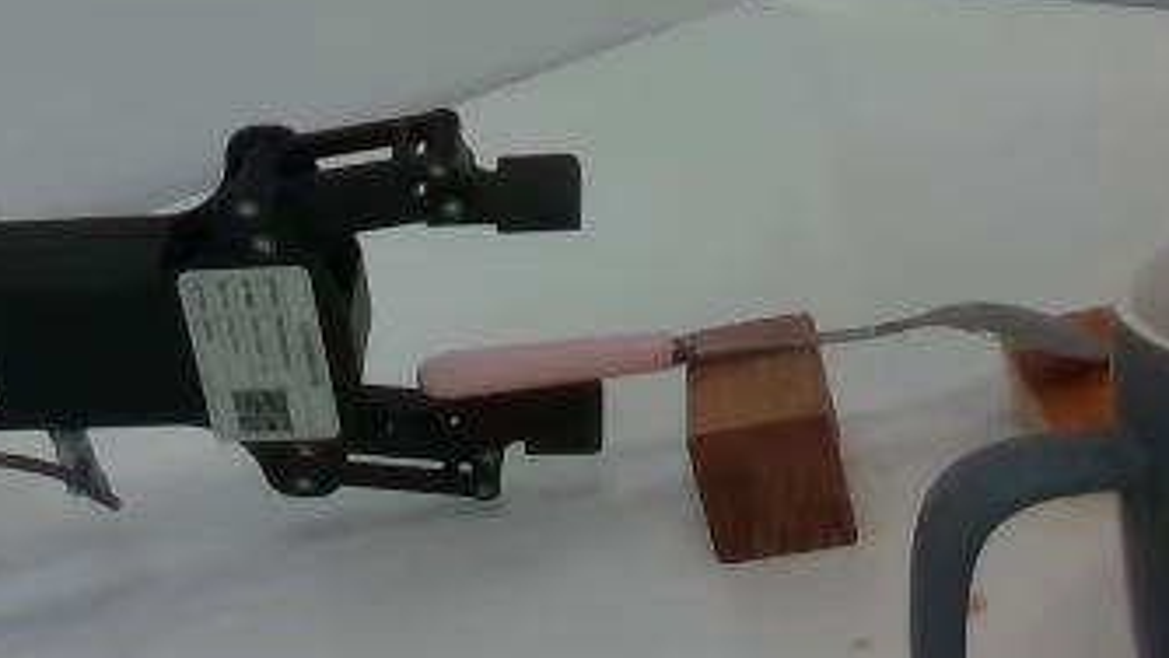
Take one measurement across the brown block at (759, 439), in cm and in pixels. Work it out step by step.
True size: about 3.1 cm
Edge pixels: (689, 452), (838, 426)
Size in the image = sqrt((838 - 689)^2 + (452 - 426)^2) = 151 px
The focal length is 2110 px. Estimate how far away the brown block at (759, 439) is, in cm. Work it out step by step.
Depth = focal length * true size / size in the image = 2110 * 3.1 / 151 = 43.3 cm
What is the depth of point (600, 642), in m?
0.43
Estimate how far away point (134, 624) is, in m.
0.50
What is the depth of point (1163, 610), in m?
0.30
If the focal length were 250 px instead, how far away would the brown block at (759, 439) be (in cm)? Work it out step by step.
Depth = focal length * true size / size in the image = 250 * 3.1 / 151 = 5.1 cm
